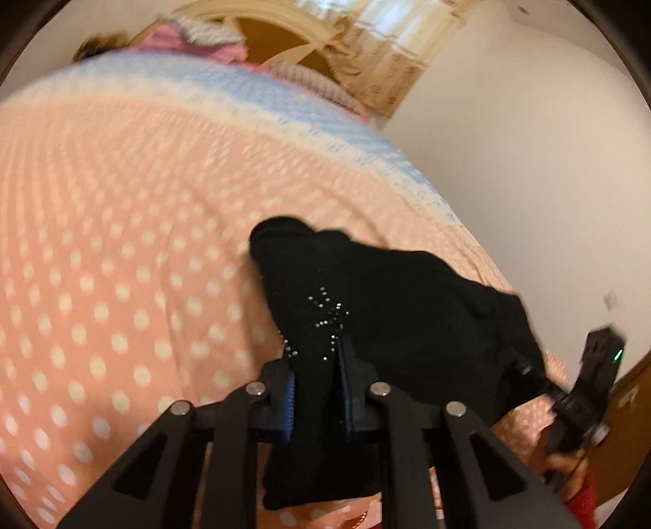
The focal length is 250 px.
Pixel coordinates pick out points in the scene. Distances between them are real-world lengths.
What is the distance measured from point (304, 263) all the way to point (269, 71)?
1505 mm

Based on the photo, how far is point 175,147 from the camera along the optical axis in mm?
210

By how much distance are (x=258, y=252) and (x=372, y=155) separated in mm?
610

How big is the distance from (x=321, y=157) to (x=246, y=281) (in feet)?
1.037

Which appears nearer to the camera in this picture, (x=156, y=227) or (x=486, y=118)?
(x=156, y=227)

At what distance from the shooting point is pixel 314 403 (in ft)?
0.318

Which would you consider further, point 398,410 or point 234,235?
point 234,235

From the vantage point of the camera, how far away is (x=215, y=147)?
0.247 meters

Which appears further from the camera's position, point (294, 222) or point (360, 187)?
point (360, 187)

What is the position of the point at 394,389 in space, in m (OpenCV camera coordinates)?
(0.026, 0.038, 0.077)

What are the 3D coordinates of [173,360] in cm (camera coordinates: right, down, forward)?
(-7.2, 4.0, 10.3)

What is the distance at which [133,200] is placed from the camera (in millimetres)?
142

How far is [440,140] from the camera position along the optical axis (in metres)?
1.531

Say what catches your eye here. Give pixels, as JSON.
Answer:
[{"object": "folded black pants", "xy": [391, 309]}]

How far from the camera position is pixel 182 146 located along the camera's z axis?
0.216m

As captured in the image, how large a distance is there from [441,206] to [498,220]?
900 mm

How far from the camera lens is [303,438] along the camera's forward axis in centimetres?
8.7

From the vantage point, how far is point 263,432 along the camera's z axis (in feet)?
0.212
